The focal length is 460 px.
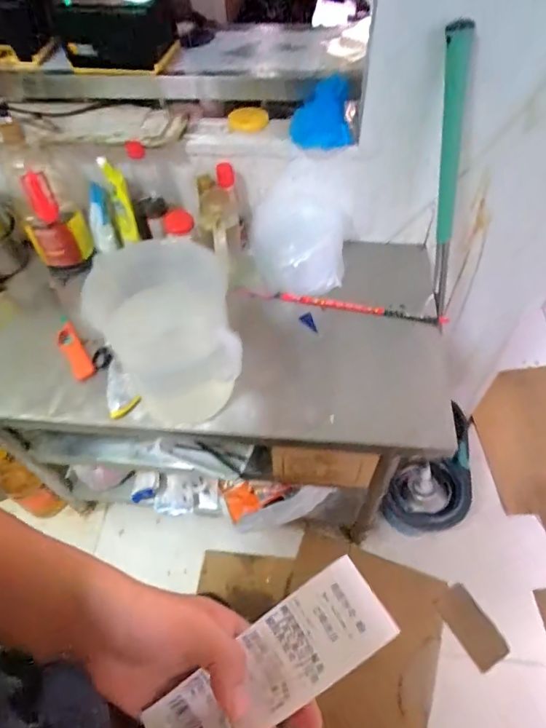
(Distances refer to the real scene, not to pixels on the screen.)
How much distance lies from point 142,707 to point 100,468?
3.491 feet

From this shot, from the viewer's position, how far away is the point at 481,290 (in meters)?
1.09

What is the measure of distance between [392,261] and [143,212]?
569 millimetres

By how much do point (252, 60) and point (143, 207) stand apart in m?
0.37

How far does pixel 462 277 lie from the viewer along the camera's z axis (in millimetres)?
1068

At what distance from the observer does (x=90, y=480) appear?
131.3cm

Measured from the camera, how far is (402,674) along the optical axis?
1207mm

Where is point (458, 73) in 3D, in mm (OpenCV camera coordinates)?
(307, -481, 755)

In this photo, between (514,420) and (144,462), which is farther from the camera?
(514,420)

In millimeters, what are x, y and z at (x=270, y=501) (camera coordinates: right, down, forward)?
(-7, 375, 1238)

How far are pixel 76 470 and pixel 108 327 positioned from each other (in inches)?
26.96

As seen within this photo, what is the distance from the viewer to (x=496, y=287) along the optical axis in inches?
42.62

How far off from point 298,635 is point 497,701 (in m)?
1.27

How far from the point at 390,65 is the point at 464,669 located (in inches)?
57.50

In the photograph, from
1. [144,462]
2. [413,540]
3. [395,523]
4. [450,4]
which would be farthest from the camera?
[413,540]

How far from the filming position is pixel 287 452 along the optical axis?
0.92 m

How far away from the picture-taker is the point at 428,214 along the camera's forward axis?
98.5cm

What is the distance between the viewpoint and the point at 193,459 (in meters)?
1.07

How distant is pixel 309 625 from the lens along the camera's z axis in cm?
29.9

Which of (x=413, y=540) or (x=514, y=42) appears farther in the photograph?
(x=413, y=540)

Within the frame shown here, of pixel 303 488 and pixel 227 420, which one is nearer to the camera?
pixel 227 420

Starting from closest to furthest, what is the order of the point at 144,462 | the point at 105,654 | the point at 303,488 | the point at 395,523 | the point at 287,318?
the point at 105,654 → the point at 287,318 → the point at 144,462 → the point at 303,488 → the point at 395,523

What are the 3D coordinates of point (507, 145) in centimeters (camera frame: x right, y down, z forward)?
(43.0, -40.2, 83.7)
